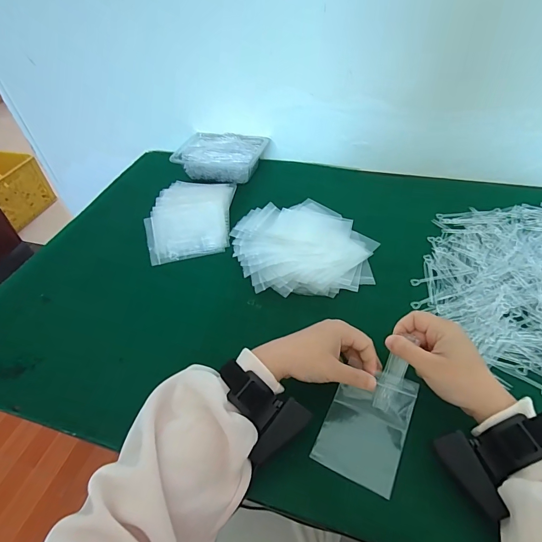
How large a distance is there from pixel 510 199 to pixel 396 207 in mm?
193

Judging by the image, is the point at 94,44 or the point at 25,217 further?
the point at 25,217

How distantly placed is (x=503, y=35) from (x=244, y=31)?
1.559 feet

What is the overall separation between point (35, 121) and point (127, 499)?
910 millimetres

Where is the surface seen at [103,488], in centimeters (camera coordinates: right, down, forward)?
(-14.1, 18.3, 30.3)

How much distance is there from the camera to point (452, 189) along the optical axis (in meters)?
0.67

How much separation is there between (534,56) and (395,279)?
415 millimetres

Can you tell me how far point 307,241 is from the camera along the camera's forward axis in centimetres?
56.3

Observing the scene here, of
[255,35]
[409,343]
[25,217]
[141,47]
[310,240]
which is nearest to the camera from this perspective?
[409,343]

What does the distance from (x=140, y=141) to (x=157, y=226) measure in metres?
0.46

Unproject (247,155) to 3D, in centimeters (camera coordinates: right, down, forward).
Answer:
(-4.5, -22.5, 70.5)

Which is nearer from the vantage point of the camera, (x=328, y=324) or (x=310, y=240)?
(x=328, y=324)

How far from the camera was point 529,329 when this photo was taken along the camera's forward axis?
43.7 centimetres

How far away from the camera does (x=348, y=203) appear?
0.66 m

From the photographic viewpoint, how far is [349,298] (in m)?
0.51

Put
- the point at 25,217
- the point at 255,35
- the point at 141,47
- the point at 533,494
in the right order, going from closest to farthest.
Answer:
1. the point at 533,494
2. the point at 255,35
3. the point at 141,47
4. the point at 25,217

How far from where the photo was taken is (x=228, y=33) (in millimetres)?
757

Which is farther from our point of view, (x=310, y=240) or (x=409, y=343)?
(x=310, y=240)

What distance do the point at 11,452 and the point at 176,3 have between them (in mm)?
1340

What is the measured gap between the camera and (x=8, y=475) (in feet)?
3.58

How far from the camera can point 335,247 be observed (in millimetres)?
556

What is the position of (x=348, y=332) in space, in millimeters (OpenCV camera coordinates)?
(84, 66, 389)

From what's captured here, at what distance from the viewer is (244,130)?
77.1cm
